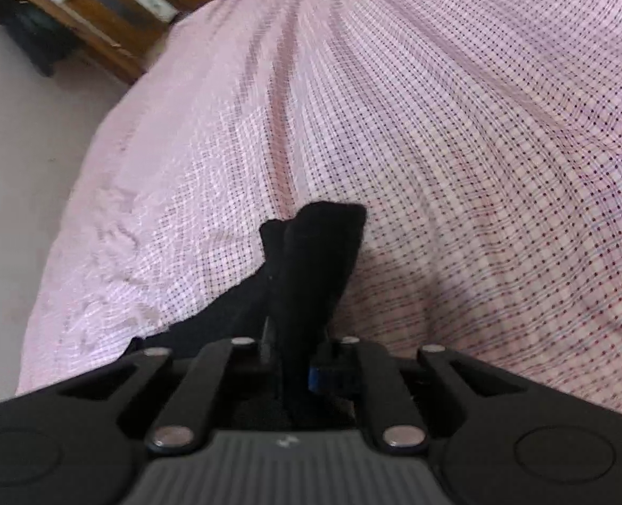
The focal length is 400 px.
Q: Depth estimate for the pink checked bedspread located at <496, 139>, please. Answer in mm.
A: Somewhere near 234 millimetres.
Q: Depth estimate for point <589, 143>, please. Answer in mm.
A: Somewhere near 186 millimetres.
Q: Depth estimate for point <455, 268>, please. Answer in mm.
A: Somewhere near 223 millimetres.
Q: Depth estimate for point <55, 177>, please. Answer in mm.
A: Somewhere near 2674 millimetres.
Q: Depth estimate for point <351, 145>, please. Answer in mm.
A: Somewhere near 326 millimetres.
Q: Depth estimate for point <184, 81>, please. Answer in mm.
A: Somewhere near 764 millimetres.
